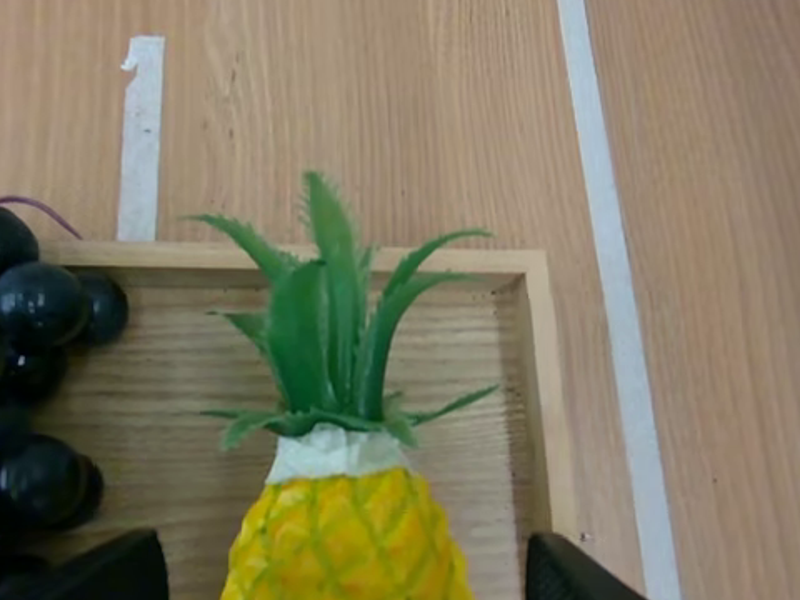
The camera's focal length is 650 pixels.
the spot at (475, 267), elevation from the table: 2.3 centimeters
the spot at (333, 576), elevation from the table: 6.5 centimeters
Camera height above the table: 20.2 centimeters
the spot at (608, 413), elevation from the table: 0.0 centimeters
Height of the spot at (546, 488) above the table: 2.2 centimeters
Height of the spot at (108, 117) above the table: 0.0 centimeters
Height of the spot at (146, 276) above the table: 1.8 centimeters
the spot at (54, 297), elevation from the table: 4.9 centimeters
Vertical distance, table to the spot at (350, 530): 6.4 centimeters
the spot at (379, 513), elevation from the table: 6.3 centimeters
